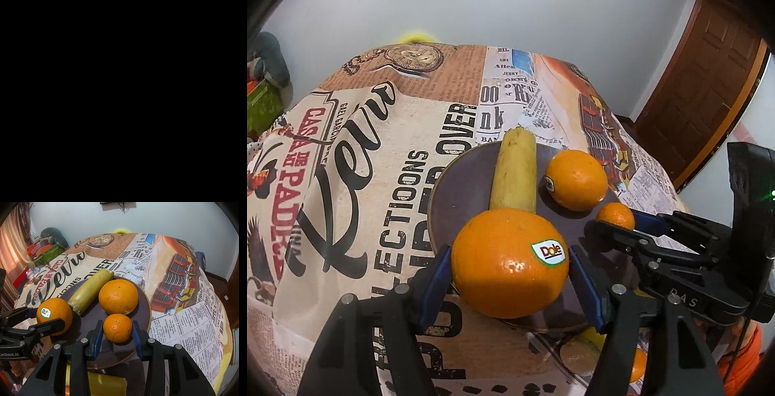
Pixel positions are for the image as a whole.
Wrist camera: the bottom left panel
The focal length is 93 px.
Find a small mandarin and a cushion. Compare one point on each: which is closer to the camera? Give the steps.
Small mandarin: pixel (117, 328), depth ≈ 10.4 cm
Cushion: pixel (59, 234), depth ≈ 93.1 cm
Comparison: 10.4 < 93.1
Closer to the camera: small mandarin
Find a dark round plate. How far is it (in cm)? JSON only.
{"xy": [143, 300], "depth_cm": 15.6}
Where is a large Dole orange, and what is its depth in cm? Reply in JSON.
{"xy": [54, 314], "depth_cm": 11.1}
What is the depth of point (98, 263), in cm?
29.6
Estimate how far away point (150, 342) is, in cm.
7.3
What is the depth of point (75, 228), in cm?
94.2
